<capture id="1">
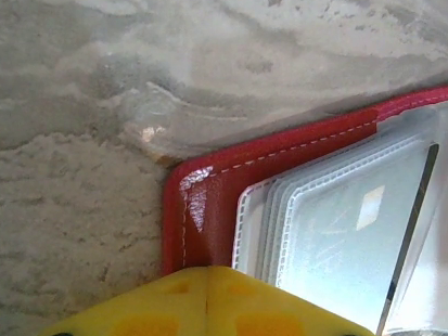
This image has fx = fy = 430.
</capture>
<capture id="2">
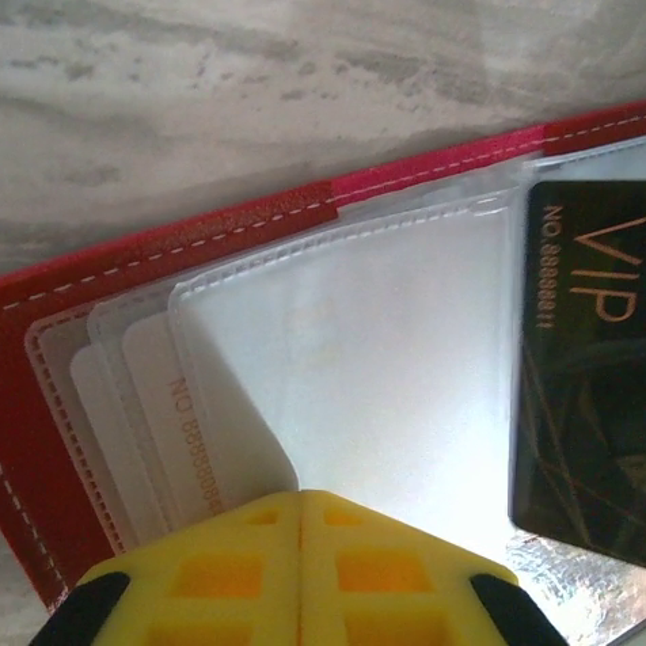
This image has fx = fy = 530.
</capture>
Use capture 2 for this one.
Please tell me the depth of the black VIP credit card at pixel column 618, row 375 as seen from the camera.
9.2 centimetres.
